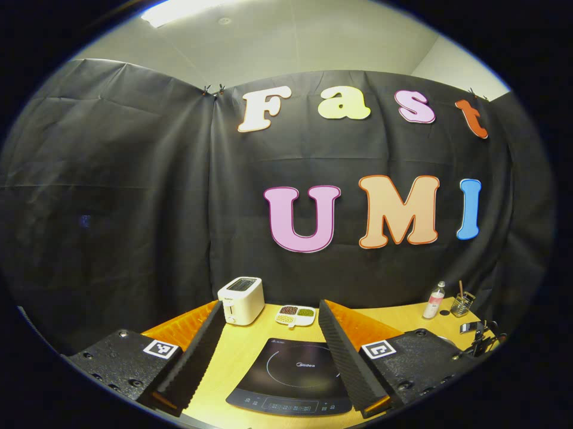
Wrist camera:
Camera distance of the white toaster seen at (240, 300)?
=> 61.8 centimeters
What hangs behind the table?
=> black curtains
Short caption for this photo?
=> Gripper over a tabletop cooktop
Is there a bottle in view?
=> yes, on the right
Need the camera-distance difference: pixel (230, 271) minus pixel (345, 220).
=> 14.8 centimeters
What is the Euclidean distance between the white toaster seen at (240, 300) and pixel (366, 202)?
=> 67.5 centimeters
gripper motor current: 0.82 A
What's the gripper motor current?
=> 0.82 A
